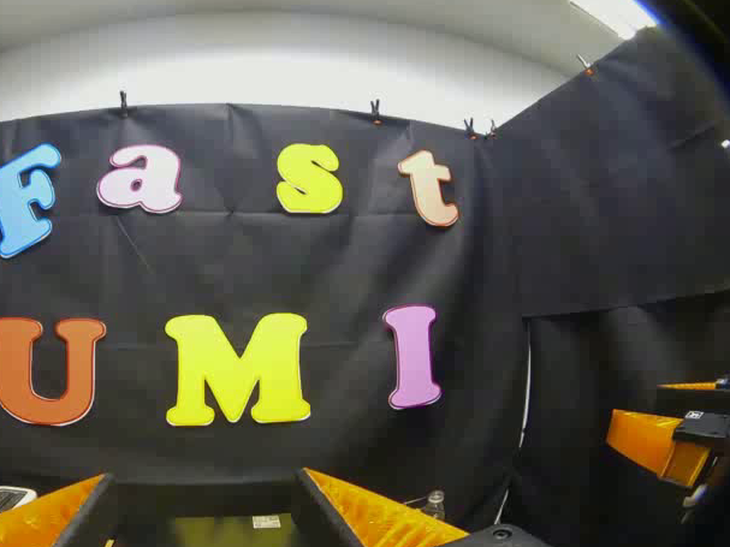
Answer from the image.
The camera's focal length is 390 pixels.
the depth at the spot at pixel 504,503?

893 millimeters

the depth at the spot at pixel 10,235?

629 millimeters

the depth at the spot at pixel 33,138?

710 millimeters

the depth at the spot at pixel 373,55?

1283 millimeters

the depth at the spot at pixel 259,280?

861 millimeters

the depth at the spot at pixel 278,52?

1181 millimeters

